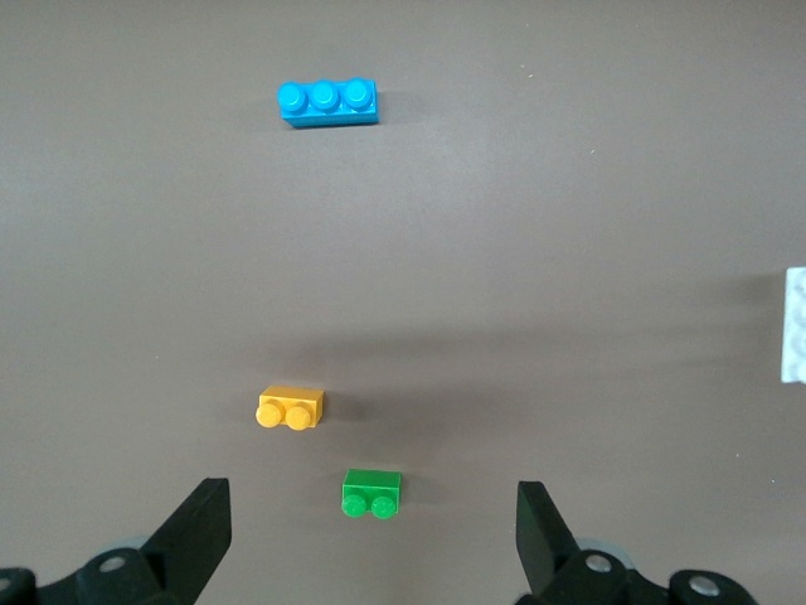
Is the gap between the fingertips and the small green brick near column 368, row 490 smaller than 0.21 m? no
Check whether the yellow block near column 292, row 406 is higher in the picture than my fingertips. yes
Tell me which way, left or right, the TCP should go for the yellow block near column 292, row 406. left
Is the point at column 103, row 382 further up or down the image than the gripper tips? up
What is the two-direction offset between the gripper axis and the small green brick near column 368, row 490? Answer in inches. 1.3 in to the left; 6.7 in down
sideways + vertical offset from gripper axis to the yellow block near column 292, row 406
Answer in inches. 4.4 in to the left; 2.9 in down
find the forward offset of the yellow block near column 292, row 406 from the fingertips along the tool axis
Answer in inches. approx. 13.7 in
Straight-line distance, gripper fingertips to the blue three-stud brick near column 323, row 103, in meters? approx. 0.397 m
